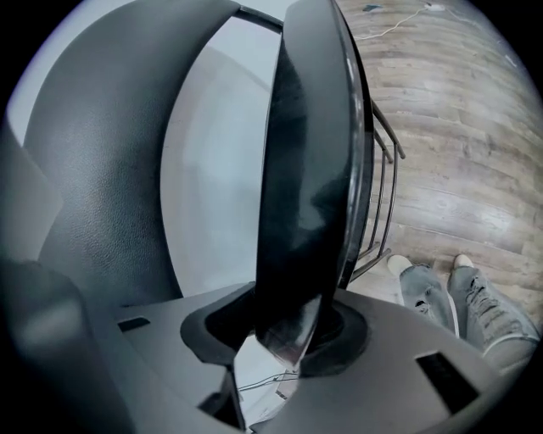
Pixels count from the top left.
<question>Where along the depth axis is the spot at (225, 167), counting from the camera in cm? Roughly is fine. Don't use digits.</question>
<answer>twenty-two centimetres</answer>
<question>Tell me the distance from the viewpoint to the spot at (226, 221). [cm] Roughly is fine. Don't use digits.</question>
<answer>twenty-three centimetres</answer>
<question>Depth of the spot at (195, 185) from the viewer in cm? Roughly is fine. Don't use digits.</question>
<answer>nineteen centimetres</answer>
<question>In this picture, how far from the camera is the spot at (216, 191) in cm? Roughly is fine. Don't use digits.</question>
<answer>twenty-one centimetres</answer>
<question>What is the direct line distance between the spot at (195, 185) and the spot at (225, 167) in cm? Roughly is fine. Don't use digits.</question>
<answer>six centimetres</answer>
